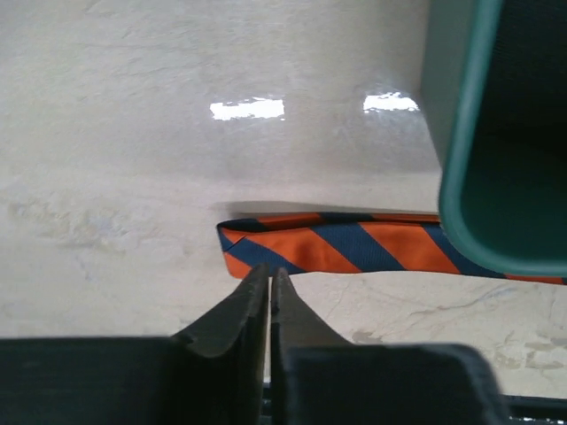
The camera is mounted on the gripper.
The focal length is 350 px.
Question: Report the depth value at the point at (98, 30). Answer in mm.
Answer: 154

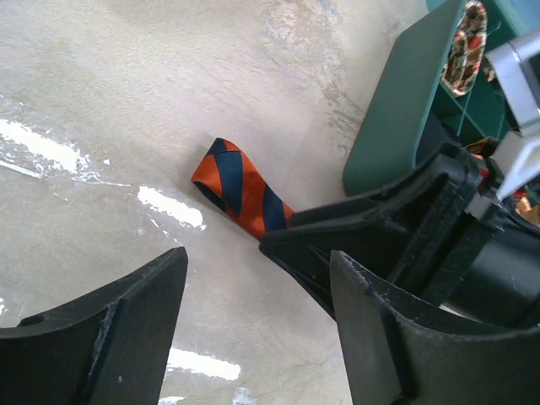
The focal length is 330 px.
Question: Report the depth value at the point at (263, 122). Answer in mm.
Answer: 268

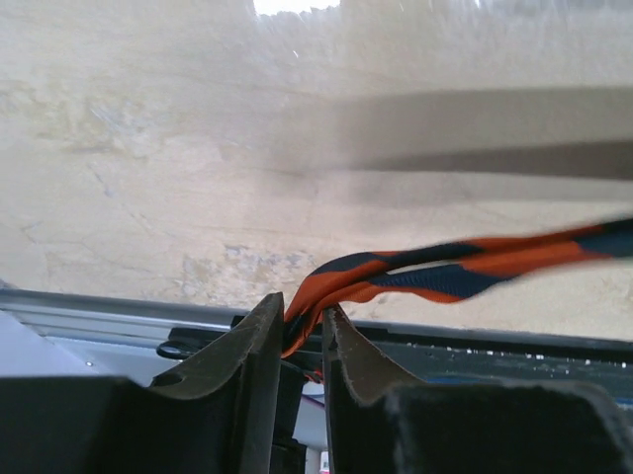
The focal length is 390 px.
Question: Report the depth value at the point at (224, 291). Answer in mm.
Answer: 297

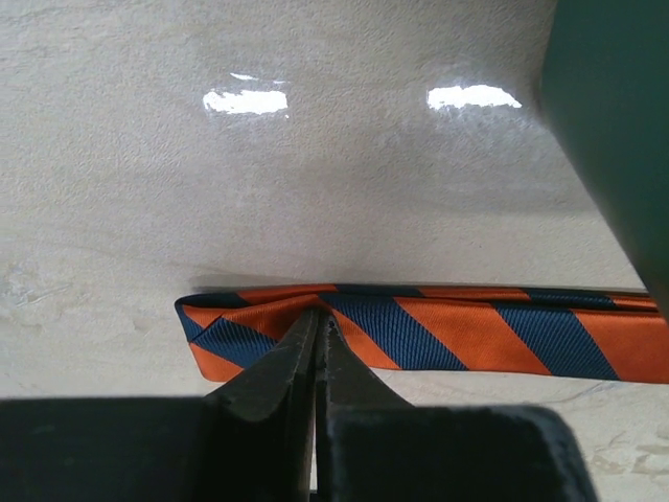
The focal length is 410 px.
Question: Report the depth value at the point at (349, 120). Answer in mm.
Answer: 108

